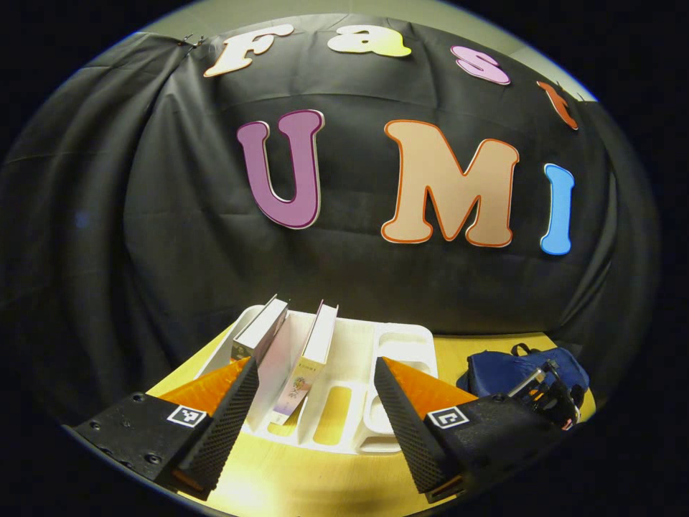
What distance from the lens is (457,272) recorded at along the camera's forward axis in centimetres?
52.1

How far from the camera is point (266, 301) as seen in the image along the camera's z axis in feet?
2.094

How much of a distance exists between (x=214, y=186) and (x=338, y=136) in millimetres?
349

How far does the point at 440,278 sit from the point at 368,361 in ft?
0.939

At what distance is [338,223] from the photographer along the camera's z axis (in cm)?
51.5

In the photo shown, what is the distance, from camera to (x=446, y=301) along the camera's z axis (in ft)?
1.834

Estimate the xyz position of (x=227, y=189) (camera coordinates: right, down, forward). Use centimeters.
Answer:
(-29.7, -20.8, 51.6)

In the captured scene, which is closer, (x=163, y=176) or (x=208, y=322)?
(x=163, y=176)

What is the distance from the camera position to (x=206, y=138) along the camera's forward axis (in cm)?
45.5

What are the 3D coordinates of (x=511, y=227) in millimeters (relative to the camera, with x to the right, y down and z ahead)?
(410, -88, 449)

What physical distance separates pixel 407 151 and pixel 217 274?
24.42 inches

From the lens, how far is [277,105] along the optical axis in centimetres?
42.2

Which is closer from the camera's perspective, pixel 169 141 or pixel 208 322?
pixel 169 141

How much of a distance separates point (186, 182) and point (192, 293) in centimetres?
37.1

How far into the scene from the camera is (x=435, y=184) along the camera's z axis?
44.4cm

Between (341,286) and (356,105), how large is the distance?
49.9cm

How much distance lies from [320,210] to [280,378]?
0.412 m

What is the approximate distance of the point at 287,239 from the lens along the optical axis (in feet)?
1.808

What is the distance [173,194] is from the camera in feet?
1.554

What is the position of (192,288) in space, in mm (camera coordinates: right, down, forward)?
(-450, 100, 573)
